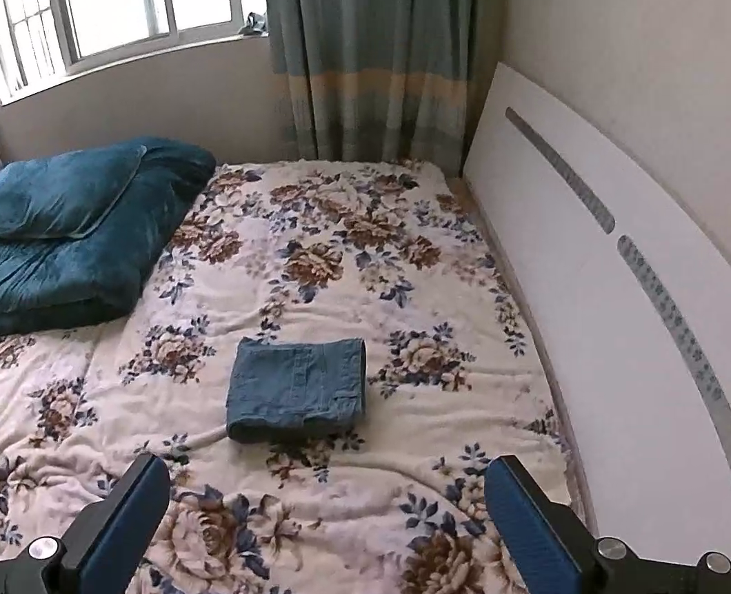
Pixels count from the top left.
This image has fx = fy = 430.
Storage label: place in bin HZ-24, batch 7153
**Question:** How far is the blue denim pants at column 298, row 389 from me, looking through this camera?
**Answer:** ~801 millimeters

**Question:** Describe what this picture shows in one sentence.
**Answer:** A gripper's two fingers reach over a bed with a floral cover, on which lie a folded piece of blue clothing and a bundle of teal bedding, with a white headboard to the right and a curtained window behind.

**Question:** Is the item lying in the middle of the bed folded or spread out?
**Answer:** It is folded into a neat rectangle.

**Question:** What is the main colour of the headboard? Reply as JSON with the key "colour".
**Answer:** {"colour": "white"}

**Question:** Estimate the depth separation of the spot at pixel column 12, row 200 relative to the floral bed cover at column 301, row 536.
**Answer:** ~421 millimeters

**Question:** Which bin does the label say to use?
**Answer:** Bin HZ-24

